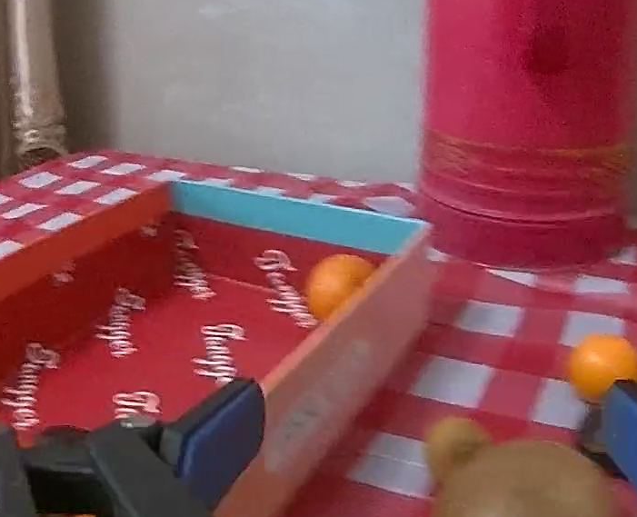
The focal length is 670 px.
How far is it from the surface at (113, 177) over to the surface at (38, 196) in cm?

roughly 7.6 cm

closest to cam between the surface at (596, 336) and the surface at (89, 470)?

The nearer one is the surface at (89, 470).

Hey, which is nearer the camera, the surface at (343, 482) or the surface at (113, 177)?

I'd say the surface at (343, 482).

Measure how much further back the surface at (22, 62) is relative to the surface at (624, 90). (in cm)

The surface at (22, 62) sits 30.7 cm further back.

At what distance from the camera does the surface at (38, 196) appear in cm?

It's 56.8 cm away.

